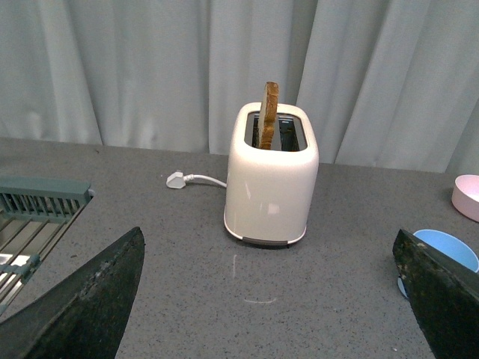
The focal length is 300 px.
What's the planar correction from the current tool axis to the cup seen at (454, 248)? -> Right: 283 millimeters and down: 210 millimeters.
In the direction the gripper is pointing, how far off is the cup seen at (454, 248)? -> 224 millimeters.
